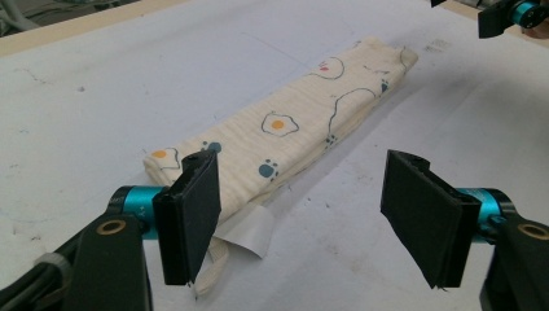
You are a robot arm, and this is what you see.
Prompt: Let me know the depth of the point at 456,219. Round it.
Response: 7 centimetres

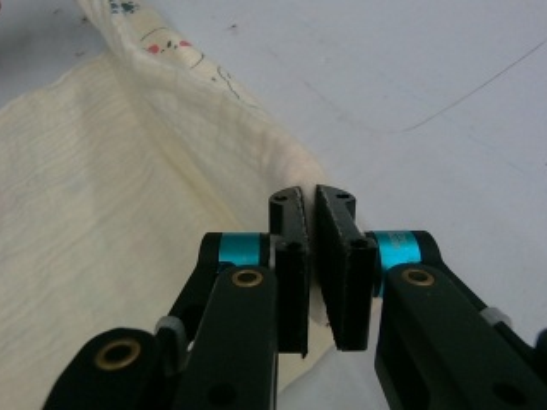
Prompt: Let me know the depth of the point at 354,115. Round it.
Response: 21 centimetres

